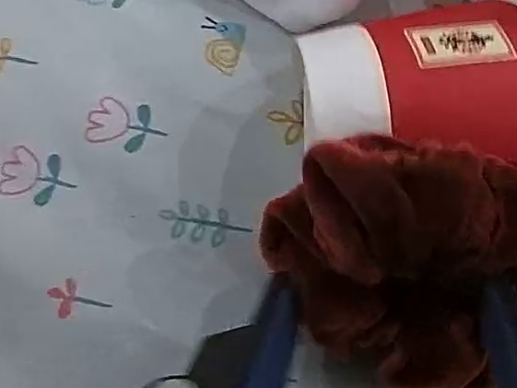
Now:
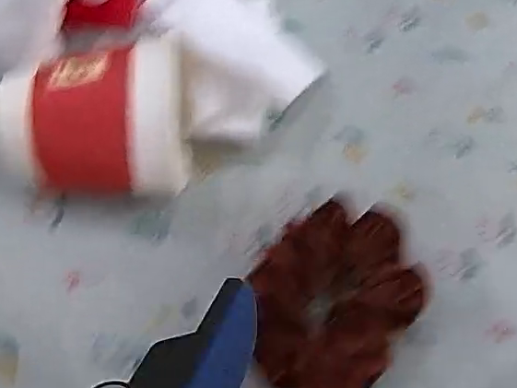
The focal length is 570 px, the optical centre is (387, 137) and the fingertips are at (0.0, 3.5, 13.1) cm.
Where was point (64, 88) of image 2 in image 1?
[450, 64]
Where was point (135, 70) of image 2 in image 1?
out of view
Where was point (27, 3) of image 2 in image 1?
out of view
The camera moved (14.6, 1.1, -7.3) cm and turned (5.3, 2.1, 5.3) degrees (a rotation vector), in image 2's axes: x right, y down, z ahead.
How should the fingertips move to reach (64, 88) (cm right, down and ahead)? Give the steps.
In image 1: (450, 64)
Lens distortion: too large to triangulate
Depth by eye ≈ 21.6 cm
Right of the camera ≈ -13.9 cm
Down from the camera ≈ -2.1 cm
From the fingertips = (right, down, depth) - fingertips = (-13.9, -2.1, 21.6) - (0.0, 3.5, 13.1) = (-13.9, -5.6, 8.5) cm
Between the fingers? no
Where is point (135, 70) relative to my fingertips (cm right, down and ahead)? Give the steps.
In image 1: out of view, so can't triangulate
Depth by eye ≈ 22.7 cm
Right of the camera ≈ -10.8 cm
Down from the camera ≈ -2.9 cm
From the fingertips = (right, down, depth) - fingertips = (-10.8, -2.9, 22.7) - (0.0, 3.5, 13.1) = (-10.8, -6.4, 9.6) cm
Between the fingers? no
